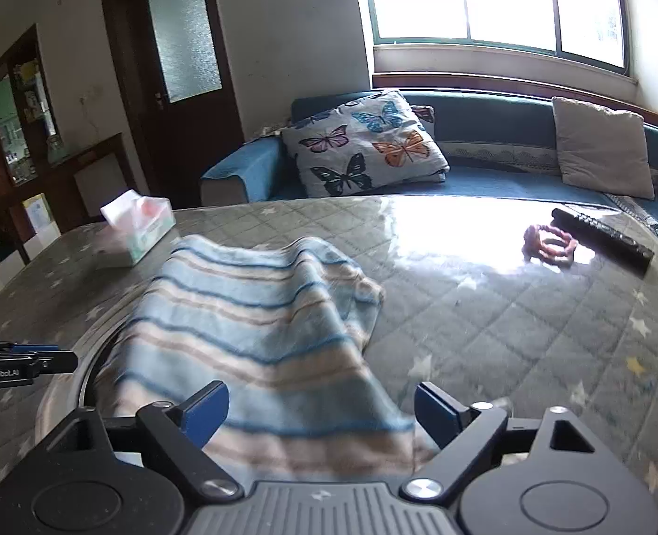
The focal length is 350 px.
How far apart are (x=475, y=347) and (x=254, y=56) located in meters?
2.011

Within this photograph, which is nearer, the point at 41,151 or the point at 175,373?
the point at 175,373

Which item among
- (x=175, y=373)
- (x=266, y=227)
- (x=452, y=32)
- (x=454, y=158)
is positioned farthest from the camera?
(x=452, y=32)

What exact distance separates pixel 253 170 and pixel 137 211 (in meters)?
0.926

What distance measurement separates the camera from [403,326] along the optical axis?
0.961 ft

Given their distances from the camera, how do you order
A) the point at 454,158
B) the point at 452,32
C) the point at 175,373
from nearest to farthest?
the point at 175,373
the point at 454,158
the point at 452,32

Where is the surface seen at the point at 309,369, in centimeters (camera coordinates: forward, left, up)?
(24.4, 1.4, -7.3)

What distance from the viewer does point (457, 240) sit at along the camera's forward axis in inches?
15.82

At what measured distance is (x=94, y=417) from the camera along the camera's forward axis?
0.068 m

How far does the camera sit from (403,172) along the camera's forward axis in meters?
1.400

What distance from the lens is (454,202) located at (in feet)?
1.620

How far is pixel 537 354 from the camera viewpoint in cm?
24.3

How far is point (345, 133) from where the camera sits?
1.456m

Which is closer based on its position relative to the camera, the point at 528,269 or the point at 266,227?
the point at 528,269

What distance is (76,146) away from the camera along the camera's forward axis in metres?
2.174

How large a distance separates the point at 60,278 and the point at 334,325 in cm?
52.7

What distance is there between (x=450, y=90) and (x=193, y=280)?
5.954ft

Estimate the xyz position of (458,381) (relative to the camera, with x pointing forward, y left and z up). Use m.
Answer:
(0.235, -0.097, -0.082)

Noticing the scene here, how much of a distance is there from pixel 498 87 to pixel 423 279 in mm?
2058

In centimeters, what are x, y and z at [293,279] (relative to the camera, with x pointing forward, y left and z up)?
(34.5, 3.5, -1.2)

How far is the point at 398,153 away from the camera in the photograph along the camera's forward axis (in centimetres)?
139.5

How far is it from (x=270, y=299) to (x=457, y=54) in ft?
7.914

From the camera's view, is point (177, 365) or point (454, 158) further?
point (454, 158)
